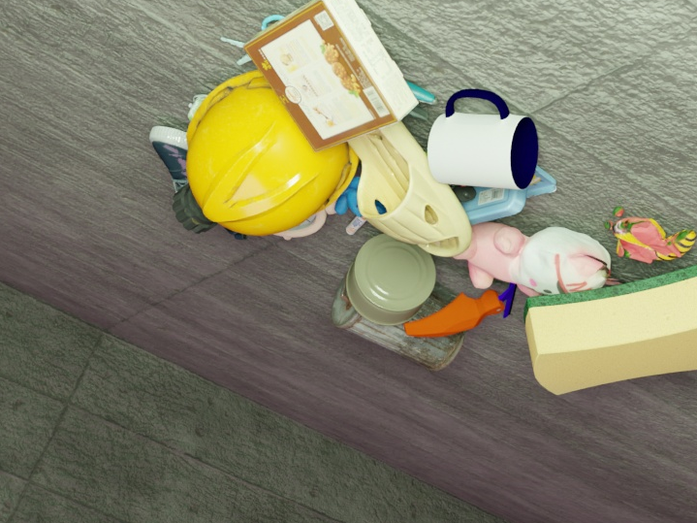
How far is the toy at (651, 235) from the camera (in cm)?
105.3
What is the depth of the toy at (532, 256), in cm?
116.5
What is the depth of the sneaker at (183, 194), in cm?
134.5
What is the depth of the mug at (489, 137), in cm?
96.4
